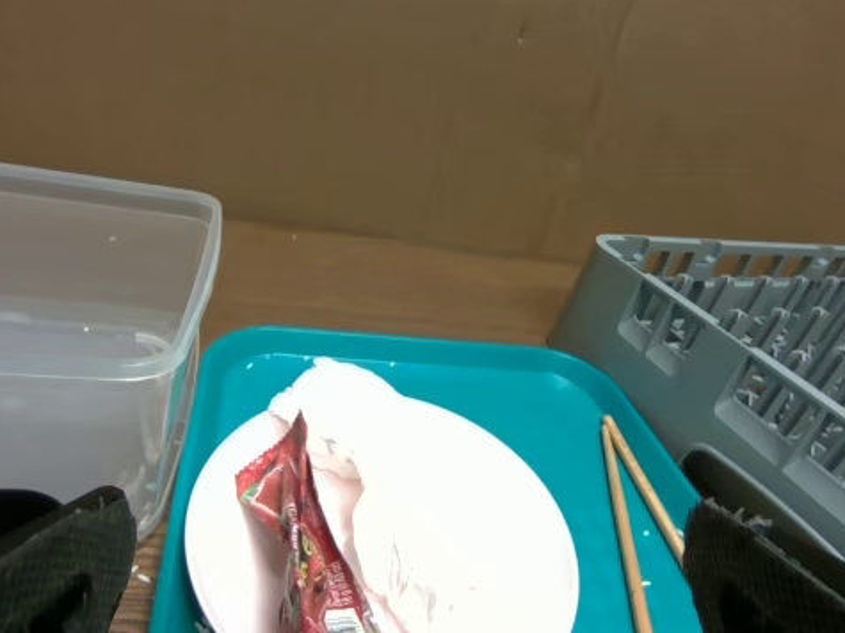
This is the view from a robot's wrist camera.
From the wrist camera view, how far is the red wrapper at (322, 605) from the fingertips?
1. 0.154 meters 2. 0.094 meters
1.
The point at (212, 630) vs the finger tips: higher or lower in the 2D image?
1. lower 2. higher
1.
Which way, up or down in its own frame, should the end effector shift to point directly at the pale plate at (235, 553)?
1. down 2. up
1.
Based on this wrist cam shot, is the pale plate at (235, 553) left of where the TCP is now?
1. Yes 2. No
1.
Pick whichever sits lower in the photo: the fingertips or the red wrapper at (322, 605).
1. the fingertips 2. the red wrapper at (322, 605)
2.
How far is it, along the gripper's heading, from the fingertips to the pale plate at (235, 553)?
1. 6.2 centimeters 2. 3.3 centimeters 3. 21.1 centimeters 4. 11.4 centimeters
4.
